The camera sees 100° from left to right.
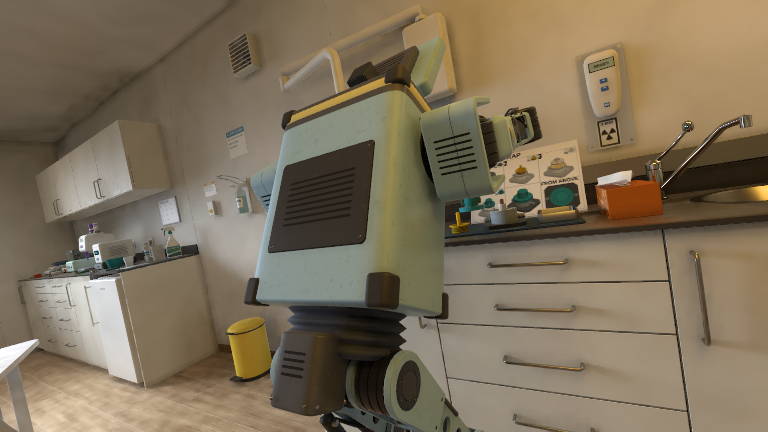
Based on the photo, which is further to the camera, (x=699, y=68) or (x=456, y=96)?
(x=456, y=96)

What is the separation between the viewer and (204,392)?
2.196 metres

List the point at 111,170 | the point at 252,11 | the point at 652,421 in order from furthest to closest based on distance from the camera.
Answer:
the point at 111,170 > the point at 252,11 > the point at 652,421

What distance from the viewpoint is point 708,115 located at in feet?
3.665

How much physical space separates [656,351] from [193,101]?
312.6 cm

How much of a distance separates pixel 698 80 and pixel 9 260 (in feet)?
20.453

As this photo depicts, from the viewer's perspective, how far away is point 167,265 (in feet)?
8.661

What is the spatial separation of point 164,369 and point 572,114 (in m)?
3.197

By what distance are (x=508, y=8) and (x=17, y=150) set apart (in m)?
5.703

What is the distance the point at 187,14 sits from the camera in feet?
7.492

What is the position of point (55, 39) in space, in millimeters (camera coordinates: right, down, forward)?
(-2330, -1252, 2297)

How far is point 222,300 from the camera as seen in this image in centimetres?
277.8

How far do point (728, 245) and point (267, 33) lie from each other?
2412mm

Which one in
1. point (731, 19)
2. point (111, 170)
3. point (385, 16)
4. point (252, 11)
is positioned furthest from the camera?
point (111, 170)

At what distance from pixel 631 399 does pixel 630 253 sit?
381 millimetres

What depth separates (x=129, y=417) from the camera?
2.047m

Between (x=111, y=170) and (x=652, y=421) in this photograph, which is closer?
(x=652, y=421)

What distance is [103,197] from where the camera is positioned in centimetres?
297.9

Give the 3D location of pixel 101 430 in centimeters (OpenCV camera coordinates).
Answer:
(-170.6, 129.6, 195.6)

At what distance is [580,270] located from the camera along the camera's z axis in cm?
84.8

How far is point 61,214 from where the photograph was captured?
3.607 metres

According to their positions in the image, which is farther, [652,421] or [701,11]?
[701,11]

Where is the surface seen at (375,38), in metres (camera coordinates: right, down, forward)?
(-0.045, -0.943, 1.721)
